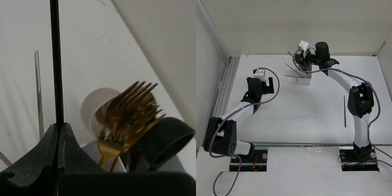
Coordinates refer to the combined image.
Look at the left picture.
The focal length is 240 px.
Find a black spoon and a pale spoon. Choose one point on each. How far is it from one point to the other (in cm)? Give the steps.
Black spoon: pixel (164, 140), depth ≈ 19.5 cm
Pale spoon: pixel (94, 108), depth ≈ 20.3 cm
Difference in the image plane ≈ 6.3 cm
Depth difference = 20.3 − 19.5 = 0.8 cm
Straight-line distance = √(difference in the image plane² + depth difference²) = √(6.3² + 0.8²) = 6.4 cm
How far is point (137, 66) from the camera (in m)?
0.422
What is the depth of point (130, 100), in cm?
21.0
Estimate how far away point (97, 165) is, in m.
0.085
